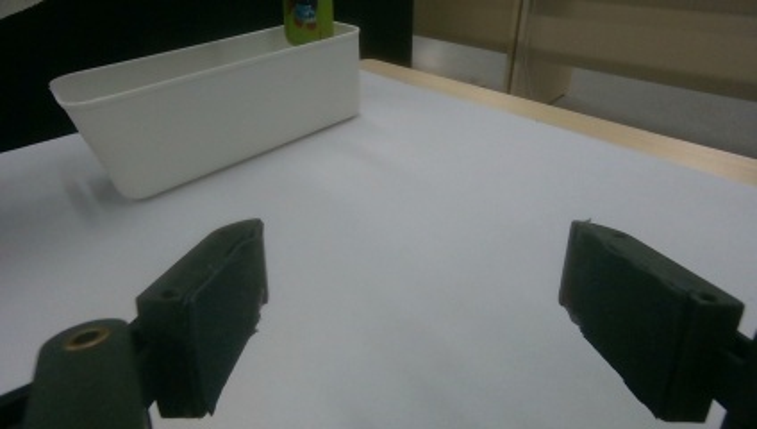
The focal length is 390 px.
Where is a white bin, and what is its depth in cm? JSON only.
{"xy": [183, 111], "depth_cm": 32.7}
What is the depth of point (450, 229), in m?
0.290
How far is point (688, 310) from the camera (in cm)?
6.5
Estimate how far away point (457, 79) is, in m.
2.458
